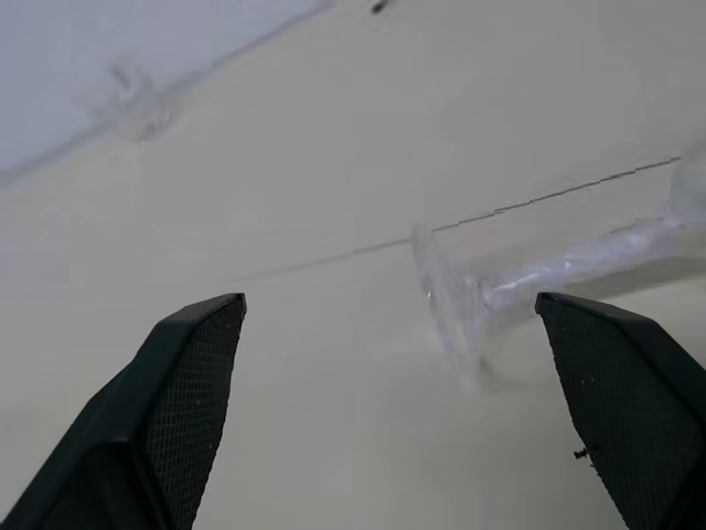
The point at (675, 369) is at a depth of 2.5 inches.
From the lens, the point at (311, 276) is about 10.1 inches away.
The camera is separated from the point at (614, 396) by 2.9 inches.
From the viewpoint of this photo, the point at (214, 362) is 3.2 inches away.
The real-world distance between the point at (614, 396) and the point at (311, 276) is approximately 7.7 inches.
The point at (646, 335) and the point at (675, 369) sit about 0.3 inches from each other.
